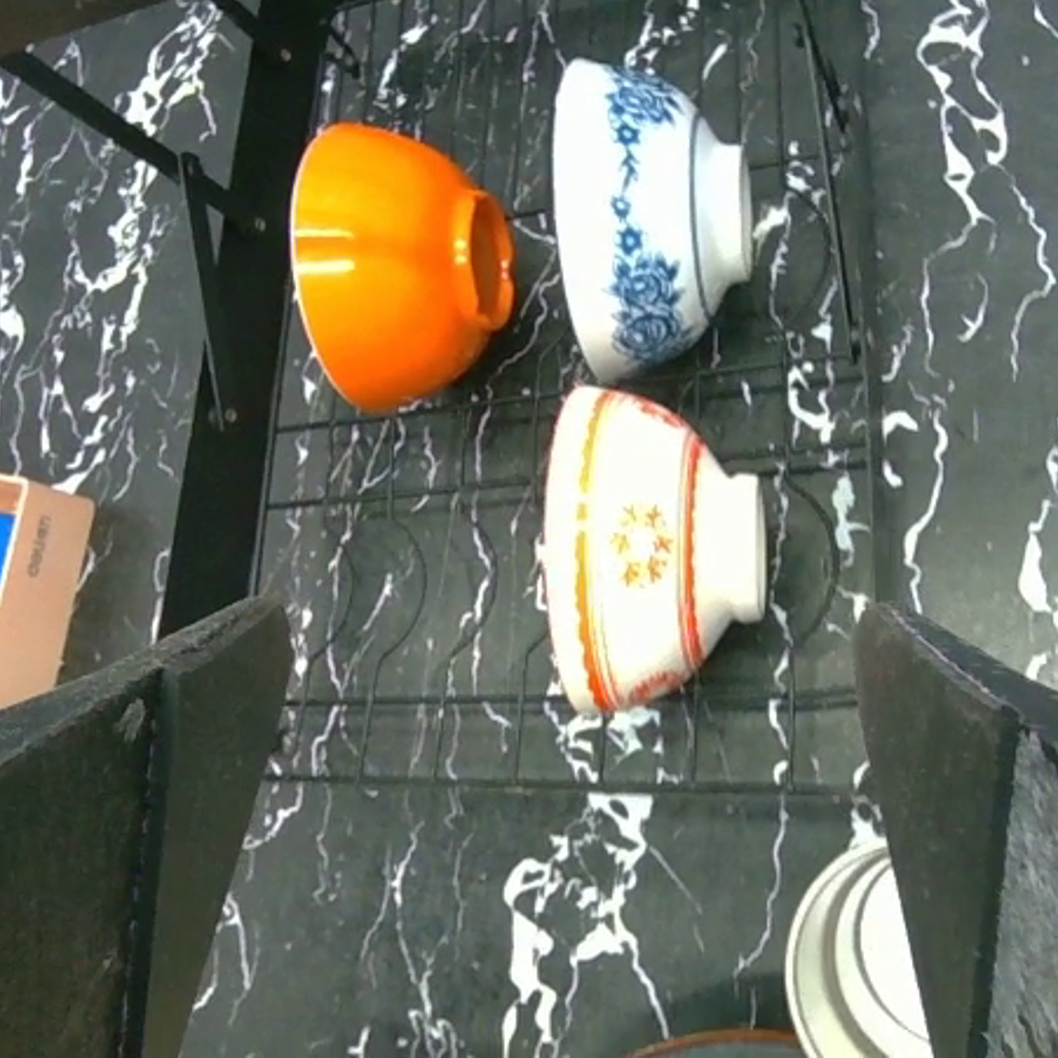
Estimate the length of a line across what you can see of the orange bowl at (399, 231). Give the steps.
True span: about 10.3 cm
Edge pixels: (402, 137), (402, 404)
Span in pixels = 404 - 137 = 267 px
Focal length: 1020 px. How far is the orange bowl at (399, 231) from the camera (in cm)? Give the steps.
Depth = focal length * true span / span in pixels = 1020 * 10.3 / 267 = 39.3 cm
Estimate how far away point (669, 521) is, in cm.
30.9
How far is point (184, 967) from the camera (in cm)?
11.5
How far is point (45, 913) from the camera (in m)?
0.09
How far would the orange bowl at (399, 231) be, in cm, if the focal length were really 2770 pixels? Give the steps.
Depth = focal length * true span / span in pixels = 2770 * 10.3 / 267 = 106.9 cm
